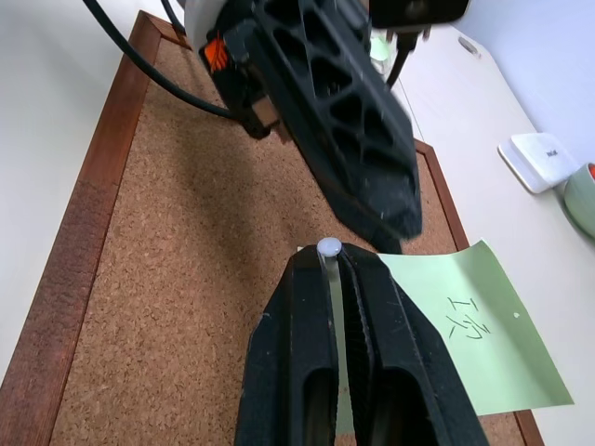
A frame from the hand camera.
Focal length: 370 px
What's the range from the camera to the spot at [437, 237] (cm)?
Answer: I'd estimate 30.0 cm.
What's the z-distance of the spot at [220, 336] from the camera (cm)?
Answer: 16.2 cm or so.
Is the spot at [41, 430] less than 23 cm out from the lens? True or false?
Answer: true
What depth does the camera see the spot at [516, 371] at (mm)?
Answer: That's 118 mm.
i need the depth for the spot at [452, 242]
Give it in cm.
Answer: Roughly 30.8 cm.
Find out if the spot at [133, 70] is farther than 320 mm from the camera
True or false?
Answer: false
